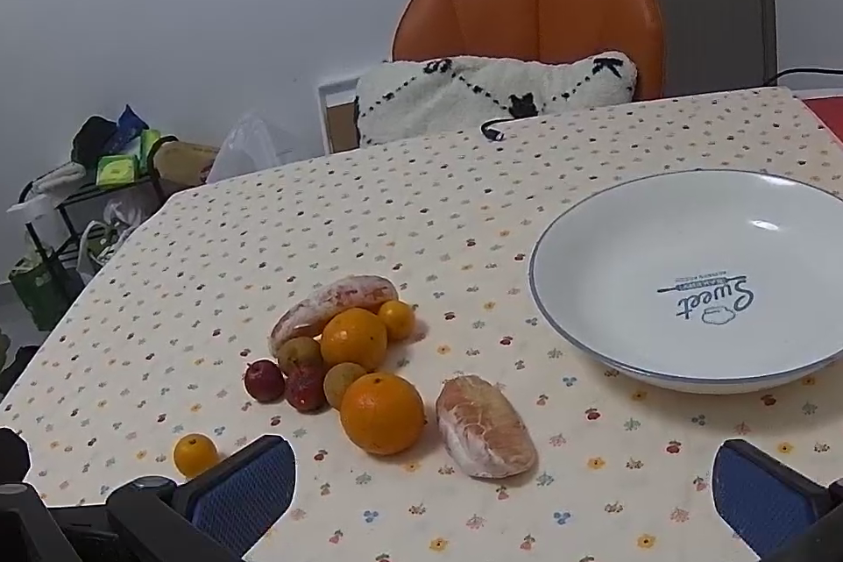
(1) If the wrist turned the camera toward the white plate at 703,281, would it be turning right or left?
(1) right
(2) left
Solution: 1
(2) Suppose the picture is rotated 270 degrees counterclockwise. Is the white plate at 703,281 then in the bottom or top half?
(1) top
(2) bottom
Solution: 2
